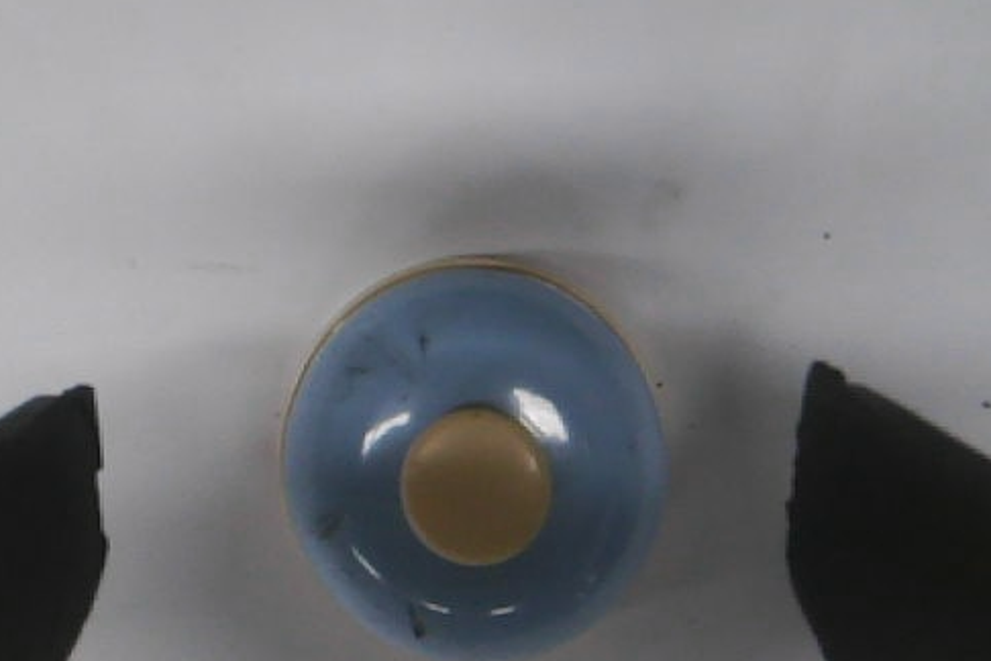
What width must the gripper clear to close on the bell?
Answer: The bell measures 5.6 cm across.
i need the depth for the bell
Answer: Seen from the camera, the bell lies at a depth of 13.6 cm.
